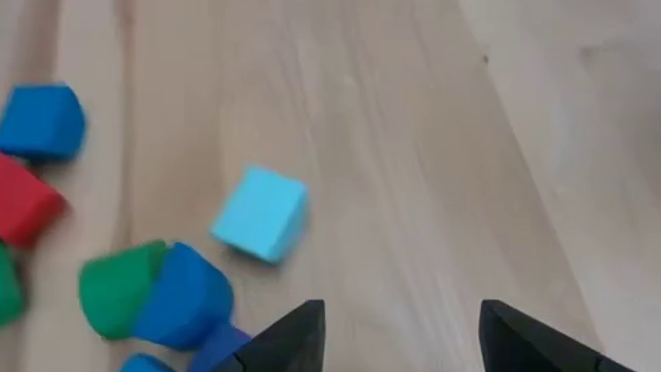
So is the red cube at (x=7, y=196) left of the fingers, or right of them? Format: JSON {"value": "left"}
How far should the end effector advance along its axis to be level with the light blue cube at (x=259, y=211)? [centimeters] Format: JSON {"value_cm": 8.2}
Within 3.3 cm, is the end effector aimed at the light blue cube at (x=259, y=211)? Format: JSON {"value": false}
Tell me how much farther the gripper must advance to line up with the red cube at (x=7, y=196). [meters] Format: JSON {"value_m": 0.094}
